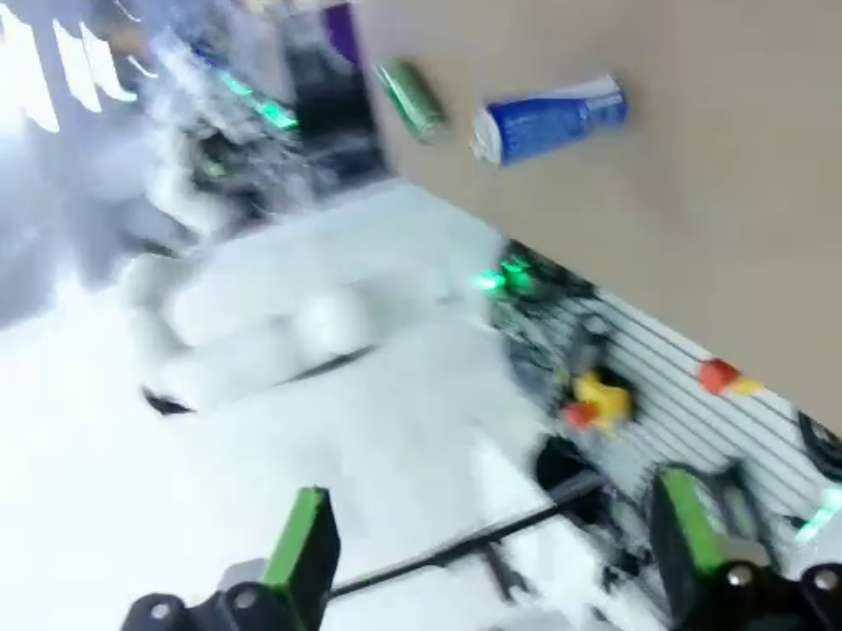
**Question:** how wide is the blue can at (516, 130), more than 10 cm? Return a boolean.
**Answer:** False

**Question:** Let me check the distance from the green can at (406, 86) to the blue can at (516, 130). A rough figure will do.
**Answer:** ~46 cm

